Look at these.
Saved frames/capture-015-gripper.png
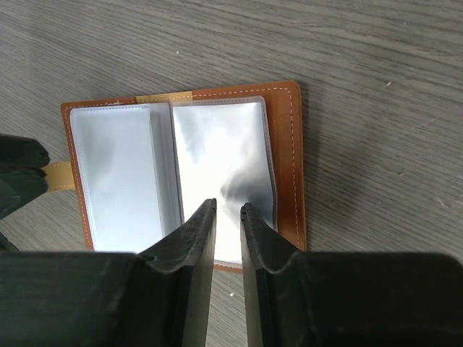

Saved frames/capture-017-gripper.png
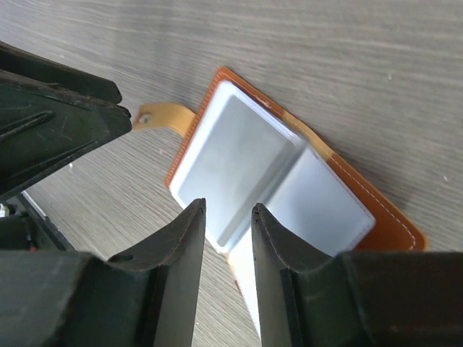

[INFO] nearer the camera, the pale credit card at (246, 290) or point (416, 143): point (416, 143)
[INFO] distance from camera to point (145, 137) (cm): 25
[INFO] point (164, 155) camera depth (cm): 23
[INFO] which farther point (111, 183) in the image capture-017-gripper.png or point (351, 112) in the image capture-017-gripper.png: point (111, 183) in the image capture-017-gripper.png
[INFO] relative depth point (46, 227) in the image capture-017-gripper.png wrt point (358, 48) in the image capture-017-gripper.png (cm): 25
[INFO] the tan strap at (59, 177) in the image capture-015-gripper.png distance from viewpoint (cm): 19
